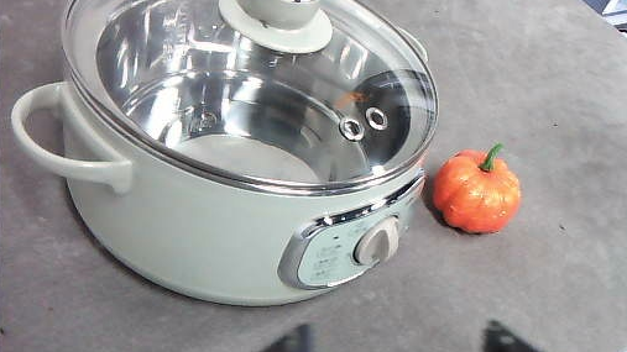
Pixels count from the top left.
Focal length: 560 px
direction to move the orange pumpkin located at <476, 189> to reach the knob located at <377, 246>, left or right: left
Relative to the pot located at <247, 115>, the gripper is on the right.
The way the pot located at <247, 115> must go, vertically in the frame, to land at the knob located at <377, 246> is down.
Toward the orange pumpkin located at <476, 189>, the pot located at <247, 115> must move in the image in this vertical direction: down.
